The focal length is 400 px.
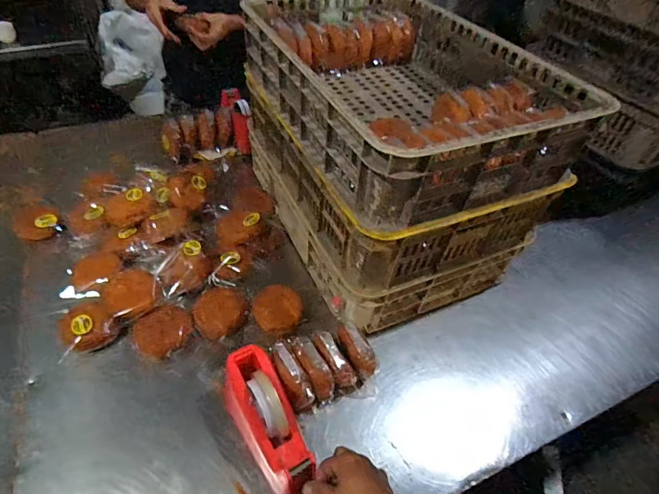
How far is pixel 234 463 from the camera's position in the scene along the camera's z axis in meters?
0.586

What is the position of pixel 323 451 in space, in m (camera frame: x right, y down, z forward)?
(-0.010, 0.308, 0.606)

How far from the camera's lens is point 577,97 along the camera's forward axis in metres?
0.623

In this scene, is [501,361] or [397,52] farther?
[397,52]

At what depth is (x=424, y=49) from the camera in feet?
2.945

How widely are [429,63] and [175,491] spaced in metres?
0.942

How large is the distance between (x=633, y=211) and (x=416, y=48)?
25.79 inches

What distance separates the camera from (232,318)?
72.3 centimetres

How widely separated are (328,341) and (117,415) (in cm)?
34.8

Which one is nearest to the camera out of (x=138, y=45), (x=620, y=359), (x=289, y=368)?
(x=289, y=368)

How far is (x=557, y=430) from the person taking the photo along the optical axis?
2.214 feet

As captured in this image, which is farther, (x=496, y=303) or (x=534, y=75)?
(x=496, y=303)

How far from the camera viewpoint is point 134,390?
2.082 feet

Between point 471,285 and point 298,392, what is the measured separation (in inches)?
16.53

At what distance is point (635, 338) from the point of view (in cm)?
79.8

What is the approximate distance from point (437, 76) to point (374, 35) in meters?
0.167

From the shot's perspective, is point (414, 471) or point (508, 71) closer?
point (414, 471)

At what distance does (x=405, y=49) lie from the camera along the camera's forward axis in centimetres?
89.5

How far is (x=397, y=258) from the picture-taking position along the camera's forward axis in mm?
620

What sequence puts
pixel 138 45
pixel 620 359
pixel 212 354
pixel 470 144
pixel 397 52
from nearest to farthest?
pixel 470 144, pixel 212 354, pixel 620 359, pixel 397 52, pixel 138 45

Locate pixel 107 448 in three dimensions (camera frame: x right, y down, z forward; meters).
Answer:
(-0.330, 0.298, 0.581)

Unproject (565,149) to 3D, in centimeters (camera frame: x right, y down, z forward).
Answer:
(35.3, -14.8, 60.6)

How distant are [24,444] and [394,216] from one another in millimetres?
632
